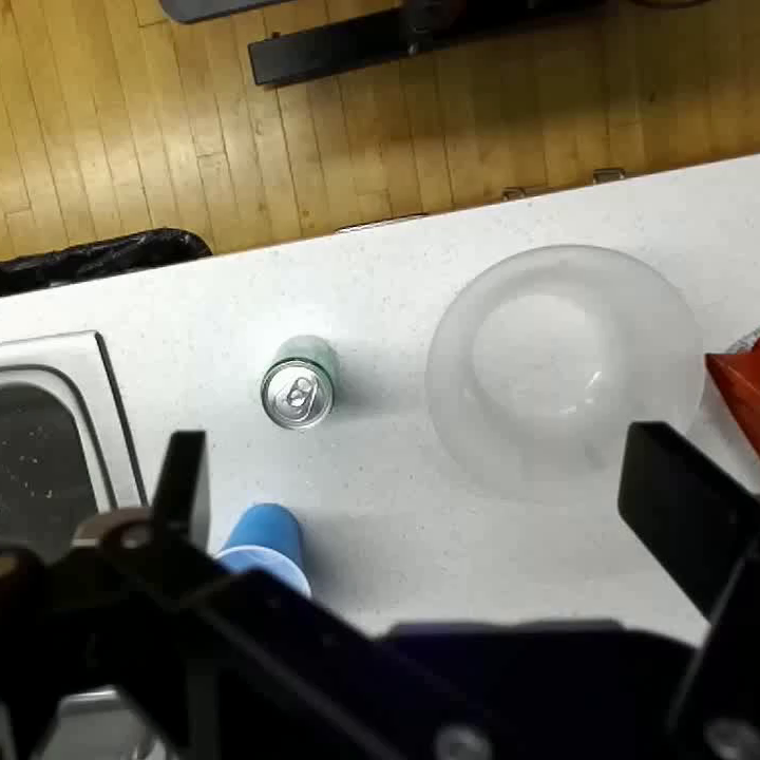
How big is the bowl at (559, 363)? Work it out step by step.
True size ≈ 18.9 cm
Opposite edges: (549, 247), (577, 476)
Size in pixels = √((577 − 549)² + (476 − 247)²) = 231 px
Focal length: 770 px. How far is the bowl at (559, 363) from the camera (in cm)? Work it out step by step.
Distance = focal length × true size ÷ size in pixels = 770 × 18.9 ÷ 231 = 63.0 cm
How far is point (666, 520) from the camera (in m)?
0.143
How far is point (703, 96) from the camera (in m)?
1.403
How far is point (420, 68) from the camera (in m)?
1.432
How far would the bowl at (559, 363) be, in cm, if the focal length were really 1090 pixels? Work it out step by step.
Distance = focal length × true size ÷ size in pixels = 1090 × 18.9 ÷ 231 = 89.2 cm
